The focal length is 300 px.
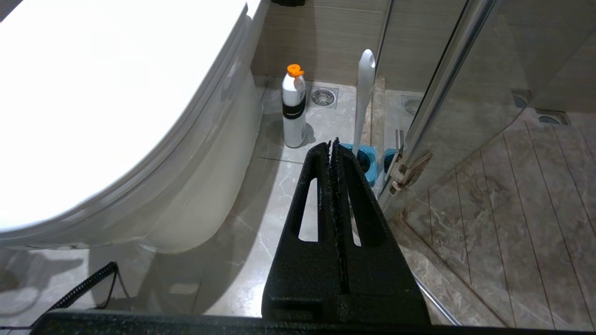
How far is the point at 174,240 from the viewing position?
0.38m

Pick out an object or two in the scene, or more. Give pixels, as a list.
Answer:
- orange cap (294, 70)
- brush holder (368, 161)

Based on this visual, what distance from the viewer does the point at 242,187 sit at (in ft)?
1.58
